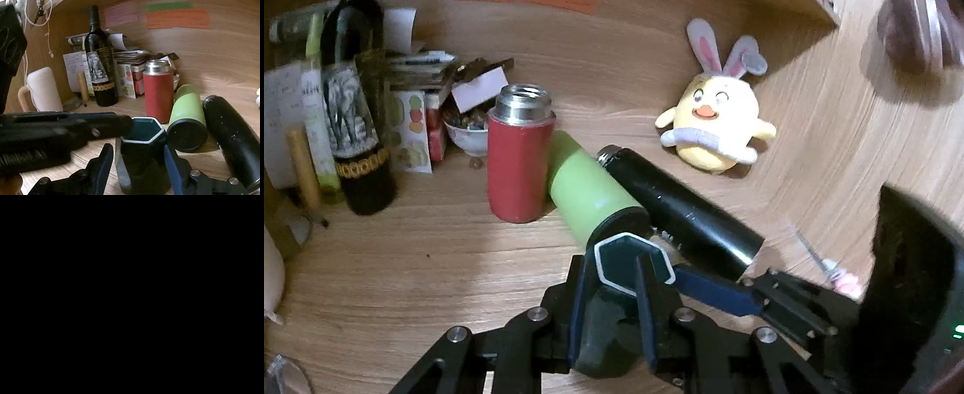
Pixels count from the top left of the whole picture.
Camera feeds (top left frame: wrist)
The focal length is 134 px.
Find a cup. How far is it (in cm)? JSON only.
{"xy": [144, 165], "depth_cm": 11.8}
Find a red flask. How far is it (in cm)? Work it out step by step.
Position in the image: (157, 92)
Edges: (144, 92), (173, 90)
Size in pixels = sqrt((173 - 144)^2 + (92 - 90)^2) = 29 px
Actual size ≈ 5.9 cm
Distance from the camera = focal length * actual size / size in pixels = 134 * 5.9 / 29 = 27.3 cm
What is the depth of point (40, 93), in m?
0.287
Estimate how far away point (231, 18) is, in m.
0.240
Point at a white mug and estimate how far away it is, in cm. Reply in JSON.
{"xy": [42, 89], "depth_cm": 28.9}
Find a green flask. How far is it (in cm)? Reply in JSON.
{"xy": [188, 118], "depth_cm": 17.9}
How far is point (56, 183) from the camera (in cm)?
6.8
